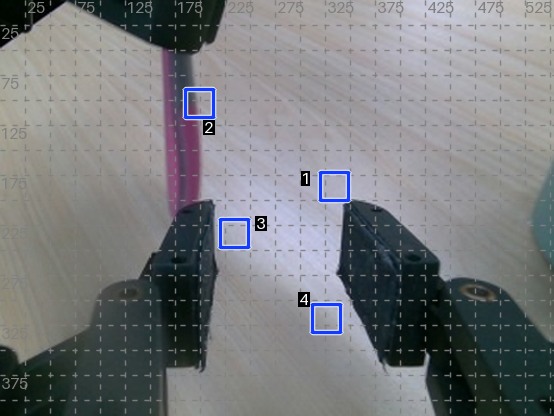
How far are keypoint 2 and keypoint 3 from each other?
118 mm
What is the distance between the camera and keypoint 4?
177 mm
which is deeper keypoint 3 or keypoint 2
keypoint 2
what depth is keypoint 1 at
213 mm
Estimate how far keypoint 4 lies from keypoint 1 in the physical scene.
73 mm
